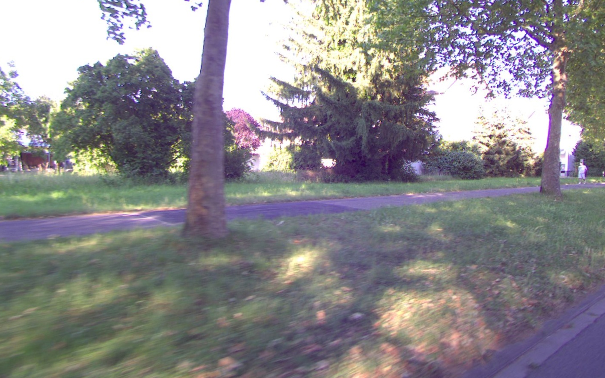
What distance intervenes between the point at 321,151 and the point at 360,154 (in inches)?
141

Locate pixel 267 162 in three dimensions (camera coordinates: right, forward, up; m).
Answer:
(-3.27, 39.66, 2.41)

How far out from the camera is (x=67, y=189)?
17.1 m

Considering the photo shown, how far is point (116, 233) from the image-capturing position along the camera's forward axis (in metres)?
6.27

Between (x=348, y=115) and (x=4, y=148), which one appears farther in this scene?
(x=4, y=148)

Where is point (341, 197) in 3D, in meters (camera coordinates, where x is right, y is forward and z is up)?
(1.34, 14.74, -0.27)

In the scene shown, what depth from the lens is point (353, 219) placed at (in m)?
8.73

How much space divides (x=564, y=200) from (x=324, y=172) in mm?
16958

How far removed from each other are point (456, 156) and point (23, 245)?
4154cm

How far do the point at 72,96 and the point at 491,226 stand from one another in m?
20.8

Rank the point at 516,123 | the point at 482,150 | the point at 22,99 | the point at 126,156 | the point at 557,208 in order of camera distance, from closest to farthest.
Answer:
the point at 557,208 < the point at 126,156 < the point at 22,99 < the point at 482,150 < the point at 516,123

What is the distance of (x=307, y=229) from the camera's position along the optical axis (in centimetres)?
742

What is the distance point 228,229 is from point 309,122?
23.7 meters

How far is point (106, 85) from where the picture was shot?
20414mm

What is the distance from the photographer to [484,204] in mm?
12166

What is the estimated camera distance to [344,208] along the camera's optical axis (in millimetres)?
11262

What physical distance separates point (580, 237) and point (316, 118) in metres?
24.8

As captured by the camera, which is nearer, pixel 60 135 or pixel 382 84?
pixel 60 135

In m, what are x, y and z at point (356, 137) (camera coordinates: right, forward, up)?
(3.61, 28.51, 3.36)

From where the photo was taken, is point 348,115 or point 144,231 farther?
point 348,115

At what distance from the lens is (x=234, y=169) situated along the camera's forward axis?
988 inches

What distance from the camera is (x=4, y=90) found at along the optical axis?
3655 centimetres

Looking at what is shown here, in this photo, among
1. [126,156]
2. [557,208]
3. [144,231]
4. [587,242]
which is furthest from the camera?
[126,156]
